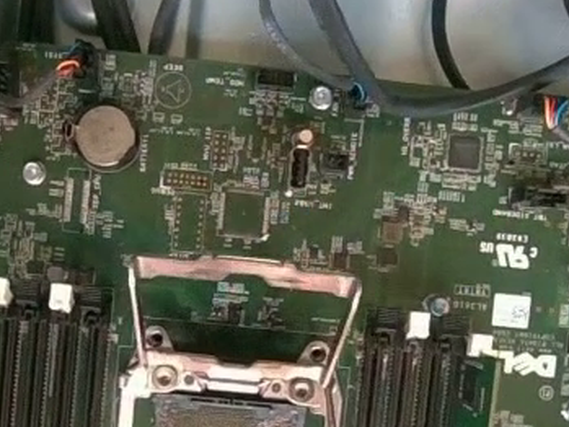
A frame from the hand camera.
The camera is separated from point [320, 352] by 22.4 centimetres.
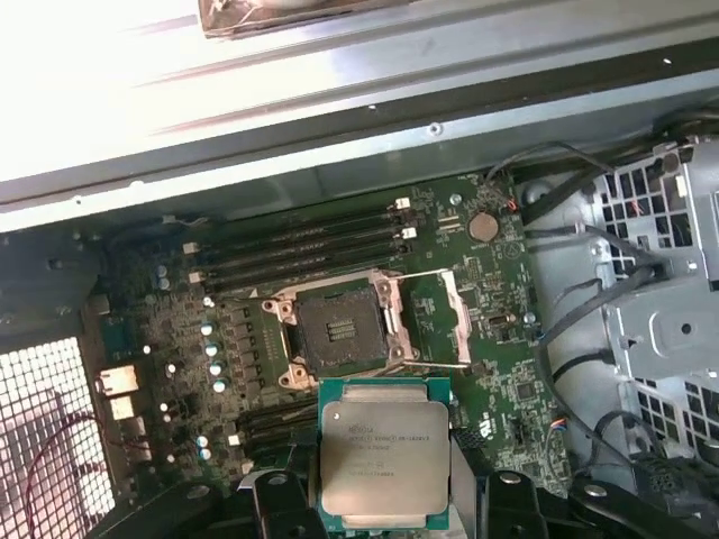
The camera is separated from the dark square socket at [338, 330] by 31.8 centimetres.
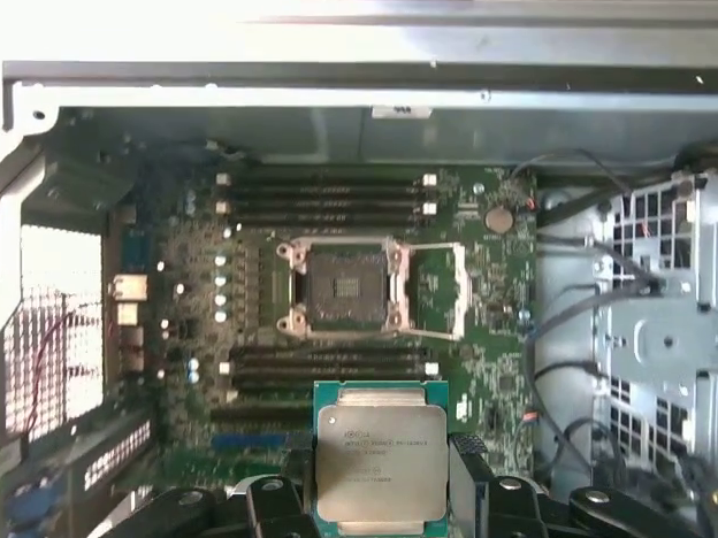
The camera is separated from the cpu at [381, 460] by 14.4 centimetres.
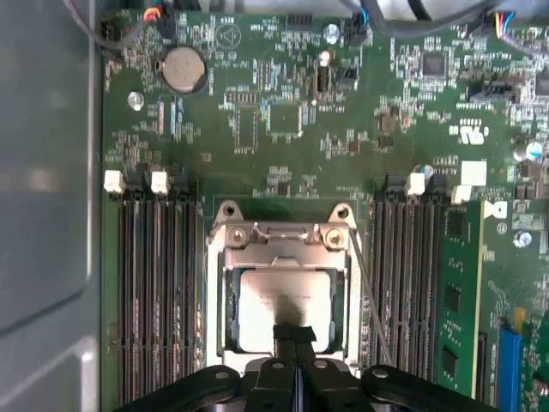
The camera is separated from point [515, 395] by 16.6 centimetres.
